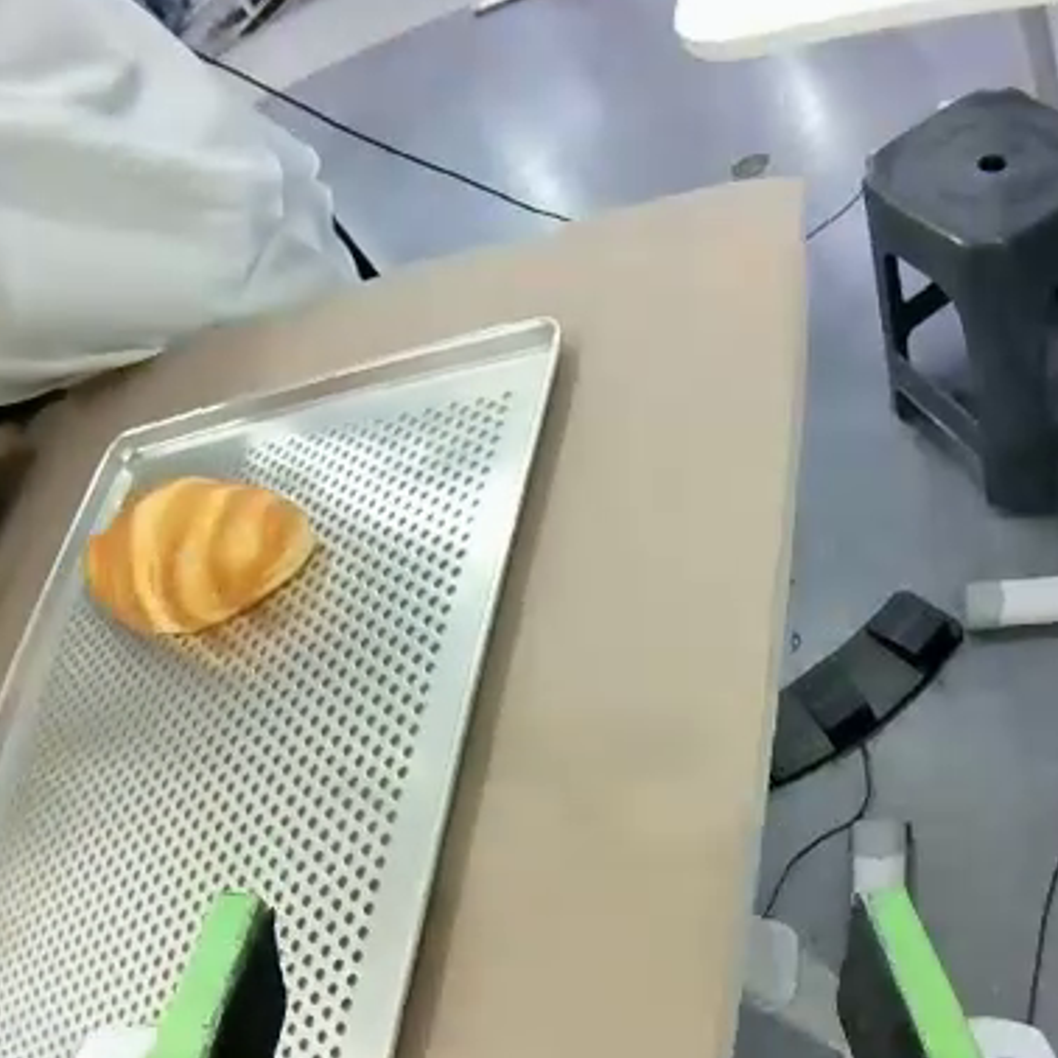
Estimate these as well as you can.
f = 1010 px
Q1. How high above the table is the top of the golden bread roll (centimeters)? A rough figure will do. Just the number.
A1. 5

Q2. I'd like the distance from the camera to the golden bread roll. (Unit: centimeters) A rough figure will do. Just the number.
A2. 41

